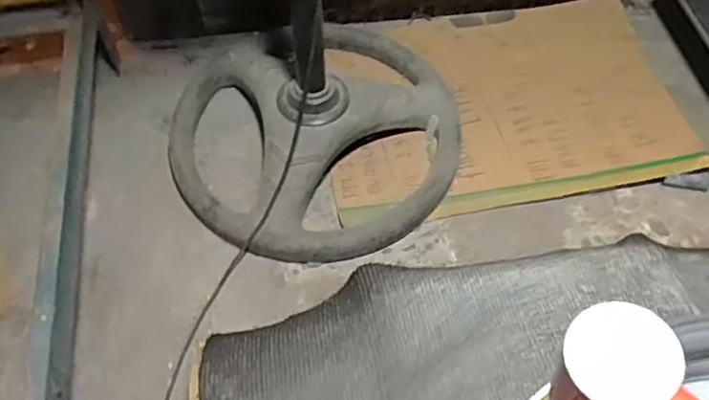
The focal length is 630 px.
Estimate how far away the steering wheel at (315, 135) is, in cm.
87.8
